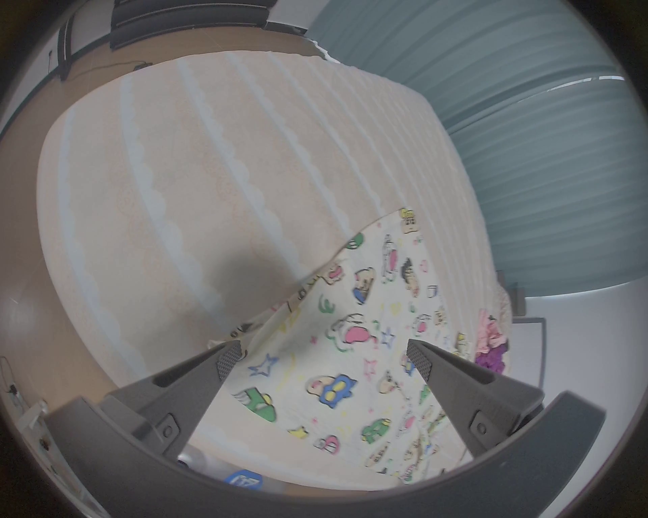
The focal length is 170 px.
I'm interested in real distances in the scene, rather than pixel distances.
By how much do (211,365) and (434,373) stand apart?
0.101m

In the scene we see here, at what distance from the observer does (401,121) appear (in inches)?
14.89

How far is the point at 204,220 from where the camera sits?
0.397 feet

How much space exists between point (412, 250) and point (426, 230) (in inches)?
3.63

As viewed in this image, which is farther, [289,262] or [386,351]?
[386,351]

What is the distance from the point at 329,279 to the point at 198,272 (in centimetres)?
10.7

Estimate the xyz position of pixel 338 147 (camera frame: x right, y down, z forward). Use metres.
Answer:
(0.021, -0.155, 0.217)

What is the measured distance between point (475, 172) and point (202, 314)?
1691 mm

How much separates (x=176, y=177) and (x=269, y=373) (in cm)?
17.4

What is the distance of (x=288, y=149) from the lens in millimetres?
174

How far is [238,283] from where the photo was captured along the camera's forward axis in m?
0.130

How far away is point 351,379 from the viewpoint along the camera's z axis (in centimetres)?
15.9

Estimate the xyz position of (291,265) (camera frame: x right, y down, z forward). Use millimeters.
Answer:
(-29, 6, 158)

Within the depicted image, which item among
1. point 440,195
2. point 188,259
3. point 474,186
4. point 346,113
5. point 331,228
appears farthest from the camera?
point 474,186

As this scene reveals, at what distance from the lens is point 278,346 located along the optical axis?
0.121 metres

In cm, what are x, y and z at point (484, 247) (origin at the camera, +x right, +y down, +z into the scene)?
(88.4, -6.1, 74.7)

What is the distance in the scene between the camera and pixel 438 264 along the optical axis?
1.089 feet

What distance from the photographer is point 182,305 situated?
10.3 cm

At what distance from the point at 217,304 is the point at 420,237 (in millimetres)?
310

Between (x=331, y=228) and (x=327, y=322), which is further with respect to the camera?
(x=331, y=228)

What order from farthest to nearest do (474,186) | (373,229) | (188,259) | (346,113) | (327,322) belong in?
(474,186), (346,113), (373,229), (327,322), (188,259)

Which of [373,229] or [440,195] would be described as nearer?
[373,229]

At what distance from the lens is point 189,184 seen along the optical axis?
11.6cm
